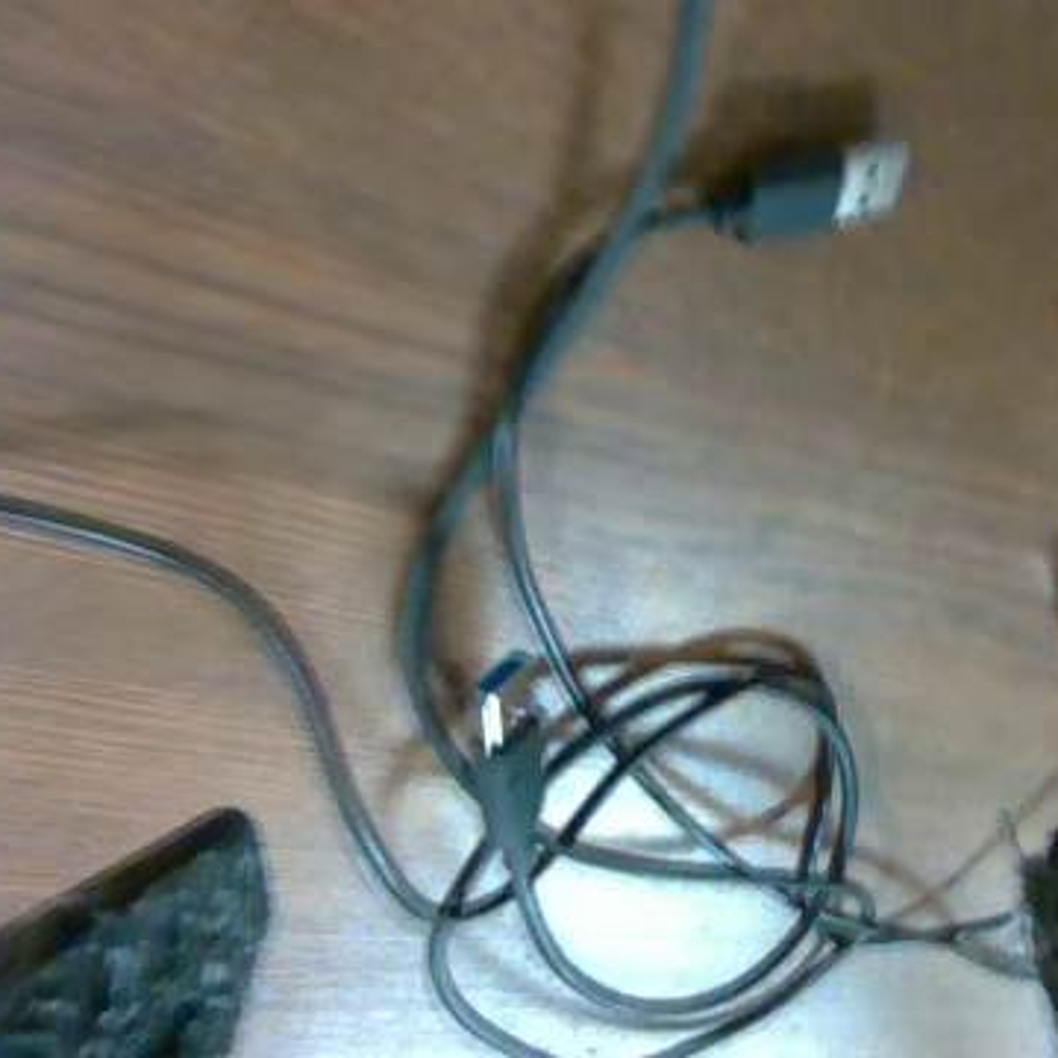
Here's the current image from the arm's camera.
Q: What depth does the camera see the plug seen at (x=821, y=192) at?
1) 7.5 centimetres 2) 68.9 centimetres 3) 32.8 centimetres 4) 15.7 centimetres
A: 4
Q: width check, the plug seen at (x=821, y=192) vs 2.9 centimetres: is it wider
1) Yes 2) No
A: 2
